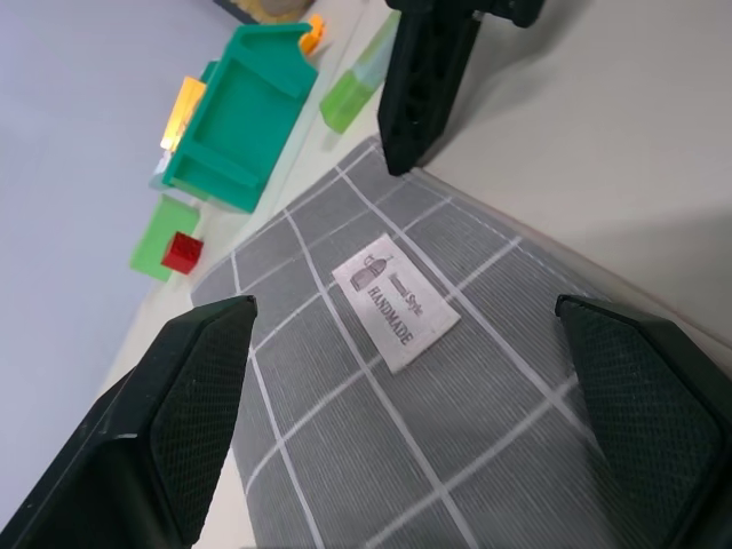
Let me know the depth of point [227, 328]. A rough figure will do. 9 centimetres
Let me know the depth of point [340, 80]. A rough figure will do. 29 centimetres
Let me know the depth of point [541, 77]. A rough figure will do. 16 centimetres
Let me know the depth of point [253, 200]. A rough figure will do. 39 centimetres
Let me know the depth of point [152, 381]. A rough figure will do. 6 centimetres
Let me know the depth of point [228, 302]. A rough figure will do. 10 centimetres
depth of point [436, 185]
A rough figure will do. 18 centimetres
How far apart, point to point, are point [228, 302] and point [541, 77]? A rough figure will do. 13 centimetres
